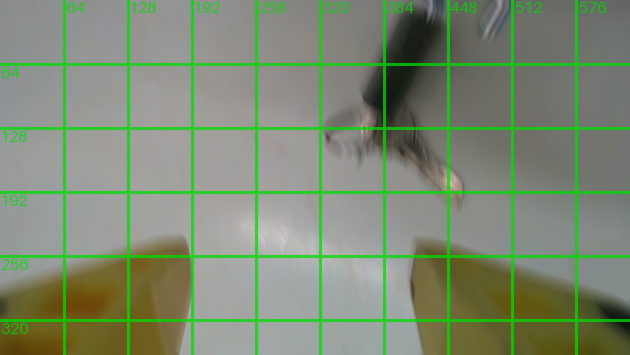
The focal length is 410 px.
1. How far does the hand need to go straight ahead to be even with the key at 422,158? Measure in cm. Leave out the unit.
4.7
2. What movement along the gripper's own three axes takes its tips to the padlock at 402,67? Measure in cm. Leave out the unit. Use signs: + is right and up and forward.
(2.8, 3.4, 3.8)
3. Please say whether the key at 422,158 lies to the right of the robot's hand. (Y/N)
Y
